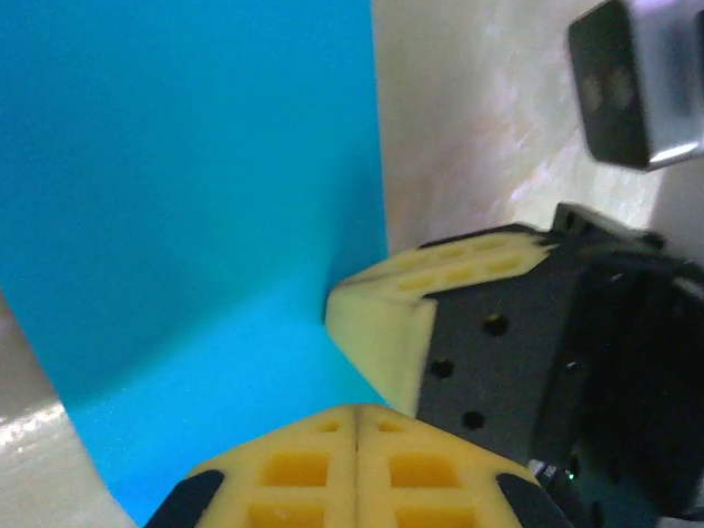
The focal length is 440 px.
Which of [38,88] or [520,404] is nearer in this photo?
[38,88]

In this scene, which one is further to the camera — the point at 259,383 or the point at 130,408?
the point at 259,383

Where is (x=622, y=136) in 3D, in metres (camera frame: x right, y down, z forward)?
(0.067, -0.032, 0.107)

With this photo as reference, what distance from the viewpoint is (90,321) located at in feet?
0.30

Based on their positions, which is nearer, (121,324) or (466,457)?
(466,457)

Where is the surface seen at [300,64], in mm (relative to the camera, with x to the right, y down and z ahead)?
(-13, -49, 107)

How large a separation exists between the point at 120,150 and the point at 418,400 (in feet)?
0.30

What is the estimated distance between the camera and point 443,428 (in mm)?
116

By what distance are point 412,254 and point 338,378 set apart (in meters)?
0.05

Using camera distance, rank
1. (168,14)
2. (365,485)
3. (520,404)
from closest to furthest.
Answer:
(365,485), (168,14), (520,404)

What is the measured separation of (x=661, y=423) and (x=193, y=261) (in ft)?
0.36

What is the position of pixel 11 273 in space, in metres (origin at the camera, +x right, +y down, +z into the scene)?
(-0.062, 0.002, 0.079)

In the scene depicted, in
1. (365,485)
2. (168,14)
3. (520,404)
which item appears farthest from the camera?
(520,404)

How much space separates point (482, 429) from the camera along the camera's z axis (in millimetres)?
115

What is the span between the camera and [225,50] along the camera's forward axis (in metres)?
0.09

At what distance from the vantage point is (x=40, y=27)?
72 mm

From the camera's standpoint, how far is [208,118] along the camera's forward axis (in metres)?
0.10

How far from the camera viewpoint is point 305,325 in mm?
134

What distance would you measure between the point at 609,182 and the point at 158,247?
29.6cm

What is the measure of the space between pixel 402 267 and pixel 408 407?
1.61 inches

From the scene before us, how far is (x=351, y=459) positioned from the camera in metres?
0.07

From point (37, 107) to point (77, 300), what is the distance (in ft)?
0.12

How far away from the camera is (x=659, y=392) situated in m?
0.10
